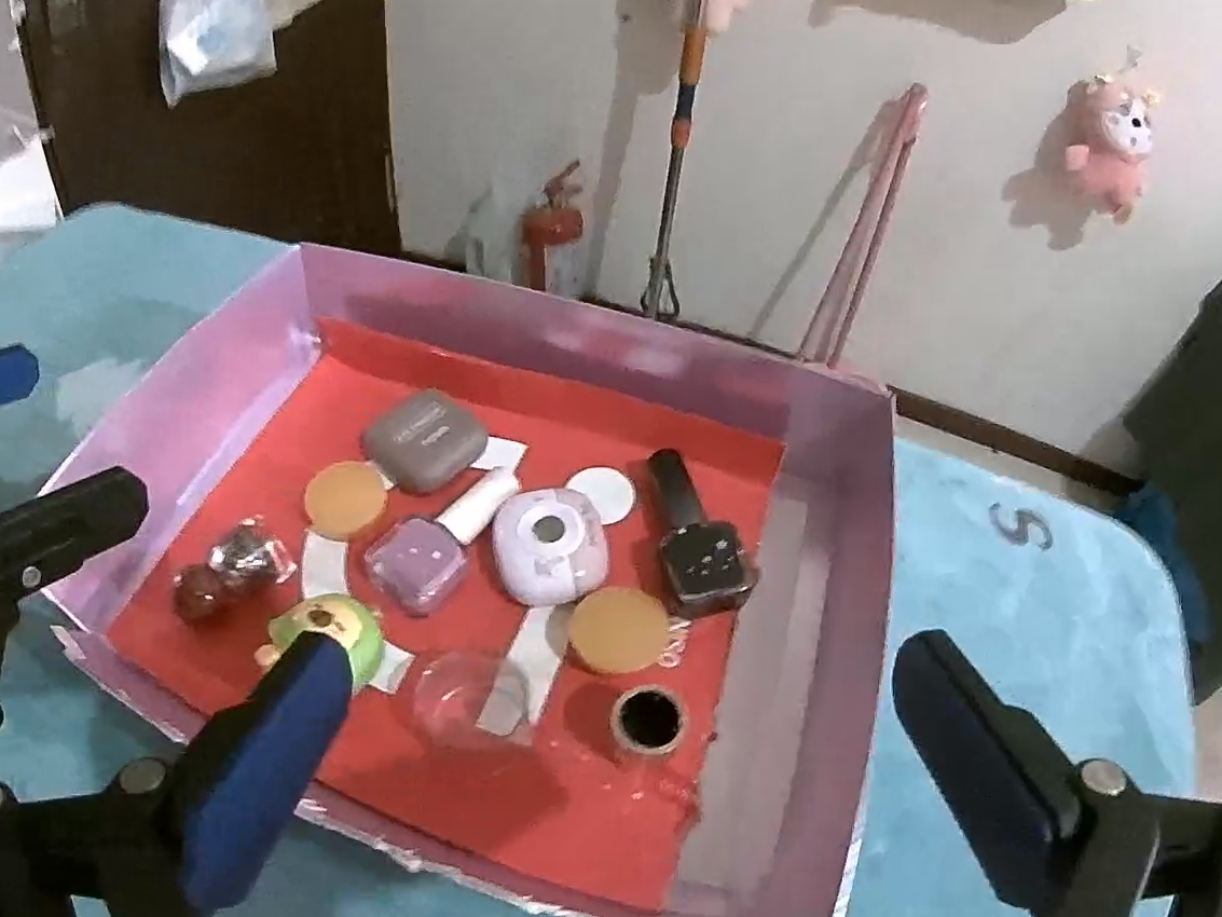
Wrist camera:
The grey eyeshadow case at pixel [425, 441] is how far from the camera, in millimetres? 294 mm
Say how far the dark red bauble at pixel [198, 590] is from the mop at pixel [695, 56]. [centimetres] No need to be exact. 100 cm
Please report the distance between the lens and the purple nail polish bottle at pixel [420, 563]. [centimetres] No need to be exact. 25 cm
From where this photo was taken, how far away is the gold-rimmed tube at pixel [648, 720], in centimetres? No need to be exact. 21 cm
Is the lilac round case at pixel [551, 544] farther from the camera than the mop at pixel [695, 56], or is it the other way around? the mop
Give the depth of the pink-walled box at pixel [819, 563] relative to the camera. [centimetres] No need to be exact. 29 cm
